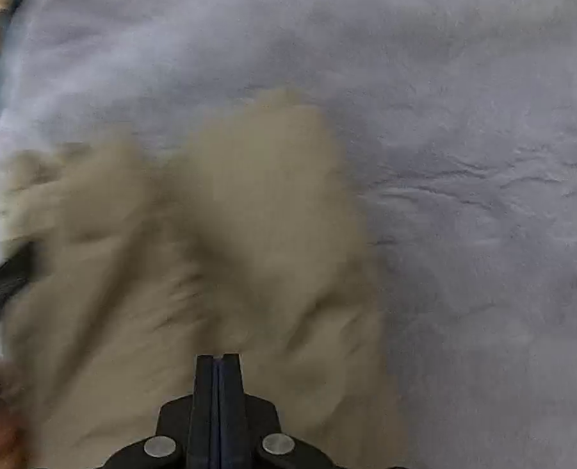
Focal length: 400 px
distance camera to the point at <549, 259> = 0.105m
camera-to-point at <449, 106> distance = 0.135m
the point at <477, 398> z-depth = 0.112m
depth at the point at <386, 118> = 0.150m
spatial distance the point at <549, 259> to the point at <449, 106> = 0.065m
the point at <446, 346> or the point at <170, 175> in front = The point at <446, 346>
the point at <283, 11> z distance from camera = 0.187m
